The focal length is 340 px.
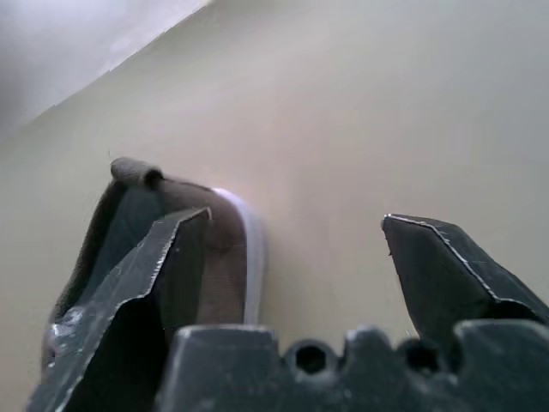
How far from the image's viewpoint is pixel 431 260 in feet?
0.25

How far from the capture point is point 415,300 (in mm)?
84

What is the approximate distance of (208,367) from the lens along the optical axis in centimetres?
5.0

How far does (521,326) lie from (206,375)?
0.05 metres

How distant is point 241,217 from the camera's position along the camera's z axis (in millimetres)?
158

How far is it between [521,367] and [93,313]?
70 mm

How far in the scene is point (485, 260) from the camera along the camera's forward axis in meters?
0.07

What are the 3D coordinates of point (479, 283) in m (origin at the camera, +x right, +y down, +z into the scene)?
(0.039, 0.015, 0.063)

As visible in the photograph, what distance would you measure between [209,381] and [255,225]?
109 millimetres

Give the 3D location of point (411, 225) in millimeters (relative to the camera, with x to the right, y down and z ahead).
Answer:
(36, 5, 88)

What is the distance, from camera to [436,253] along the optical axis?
0.247 feet

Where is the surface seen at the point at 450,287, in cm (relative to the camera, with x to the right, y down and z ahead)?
(3.7, 1.7, 7.0)

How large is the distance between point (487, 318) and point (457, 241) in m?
0.02

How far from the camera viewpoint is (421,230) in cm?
8.2

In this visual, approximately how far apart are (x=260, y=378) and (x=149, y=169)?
0.11 meters

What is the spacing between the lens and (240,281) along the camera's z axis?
0.15 m

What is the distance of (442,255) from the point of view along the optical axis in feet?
0.24
